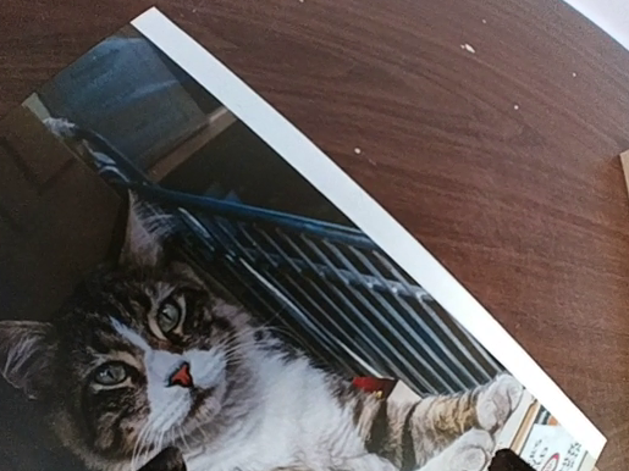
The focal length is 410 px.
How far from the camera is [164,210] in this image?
17.1cm

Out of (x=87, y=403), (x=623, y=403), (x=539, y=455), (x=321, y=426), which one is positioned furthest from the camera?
(x=623, y=403)

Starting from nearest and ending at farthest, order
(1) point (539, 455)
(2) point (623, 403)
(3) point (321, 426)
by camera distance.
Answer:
(3) point (321, 426) < (1) point (539, 455) < (2) point (623, 403)

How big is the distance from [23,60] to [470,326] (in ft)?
0.905

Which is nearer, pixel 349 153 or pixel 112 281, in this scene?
pixel 112 281

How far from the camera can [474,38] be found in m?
0.273

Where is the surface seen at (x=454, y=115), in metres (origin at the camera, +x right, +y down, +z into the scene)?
(0.087, -0.076, 0.241)

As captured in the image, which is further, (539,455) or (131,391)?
(539,455)

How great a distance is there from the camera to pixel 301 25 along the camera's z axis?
0.734 feet

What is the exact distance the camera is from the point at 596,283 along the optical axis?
24.8cm

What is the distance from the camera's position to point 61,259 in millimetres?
151

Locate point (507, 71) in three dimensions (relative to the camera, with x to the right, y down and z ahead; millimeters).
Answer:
(146, -128, 275)

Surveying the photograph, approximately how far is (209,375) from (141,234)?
65mm

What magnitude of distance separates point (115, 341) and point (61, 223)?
2.18 inches

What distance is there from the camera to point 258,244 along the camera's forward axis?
0.179 m

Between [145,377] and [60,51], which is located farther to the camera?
[60,51]

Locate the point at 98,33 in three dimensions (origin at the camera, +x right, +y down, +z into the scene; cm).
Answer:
(-11.6, -11.0, 18.4)

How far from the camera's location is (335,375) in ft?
0.570

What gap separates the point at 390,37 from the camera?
0.243m

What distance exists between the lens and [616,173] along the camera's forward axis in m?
0.295

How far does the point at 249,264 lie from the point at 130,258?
5.2cm

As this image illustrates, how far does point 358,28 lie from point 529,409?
9.93 inches

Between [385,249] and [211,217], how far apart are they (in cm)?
8.3
